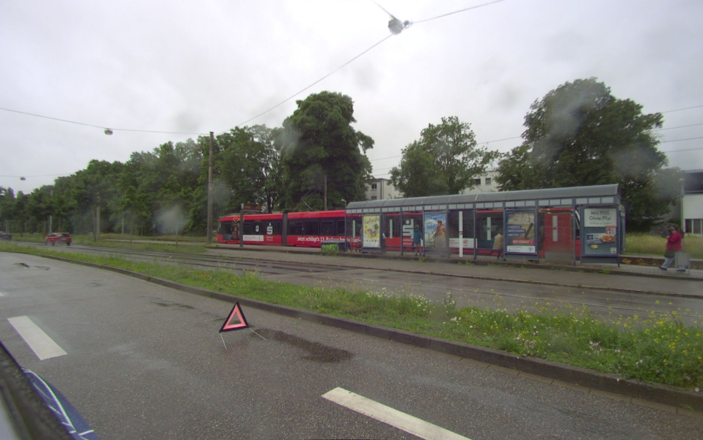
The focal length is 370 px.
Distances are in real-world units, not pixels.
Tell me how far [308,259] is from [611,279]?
13.9m

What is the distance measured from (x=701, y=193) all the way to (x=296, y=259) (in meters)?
47.5

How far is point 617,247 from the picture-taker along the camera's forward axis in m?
13.7

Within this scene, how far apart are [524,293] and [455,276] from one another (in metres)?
3.74

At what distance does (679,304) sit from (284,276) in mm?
13795

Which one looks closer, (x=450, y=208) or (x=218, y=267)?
(x=218, y=267)

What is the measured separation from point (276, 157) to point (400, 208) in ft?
135

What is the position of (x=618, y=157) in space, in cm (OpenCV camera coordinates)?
(2921, -639, 3923)

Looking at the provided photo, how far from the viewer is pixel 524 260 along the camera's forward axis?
51.9 ft

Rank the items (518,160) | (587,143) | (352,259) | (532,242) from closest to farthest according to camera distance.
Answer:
(532,242)
(352,259)
(587,143)
(518,160)

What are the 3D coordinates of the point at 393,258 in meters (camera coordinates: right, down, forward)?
(2.48, 2.00, 18.98)

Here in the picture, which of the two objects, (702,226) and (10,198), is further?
(10,198)

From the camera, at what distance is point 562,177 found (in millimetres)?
40677

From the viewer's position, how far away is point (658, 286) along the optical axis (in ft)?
34.4

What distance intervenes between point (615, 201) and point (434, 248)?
7.46 metres

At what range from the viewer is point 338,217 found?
2971 centimetres

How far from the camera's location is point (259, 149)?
5285cm

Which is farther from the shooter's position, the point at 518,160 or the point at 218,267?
the point at 518,160

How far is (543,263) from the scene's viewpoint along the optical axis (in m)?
14.8

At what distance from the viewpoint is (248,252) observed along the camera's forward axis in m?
27.6

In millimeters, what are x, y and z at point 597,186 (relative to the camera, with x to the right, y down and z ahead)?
(26393, -3254, 38351)

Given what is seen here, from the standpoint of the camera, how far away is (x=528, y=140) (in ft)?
157

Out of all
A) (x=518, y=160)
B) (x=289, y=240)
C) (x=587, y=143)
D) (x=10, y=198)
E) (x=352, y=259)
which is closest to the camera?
(x=352, y=259)
